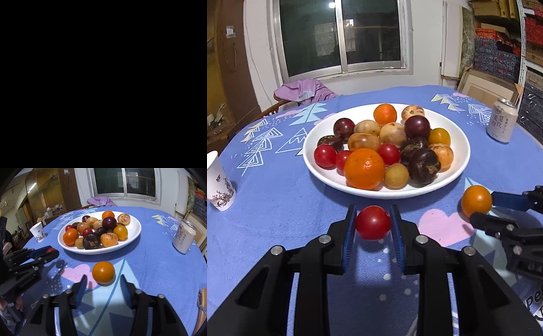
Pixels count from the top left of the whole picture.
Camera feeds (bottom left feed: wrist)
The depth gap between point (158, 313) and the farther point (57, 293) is 8.3 cm.
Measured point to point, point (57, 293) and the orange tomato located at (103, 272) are 10.8 cm apart.
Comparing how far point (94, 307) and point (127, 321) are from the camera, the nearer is point (127, 321).
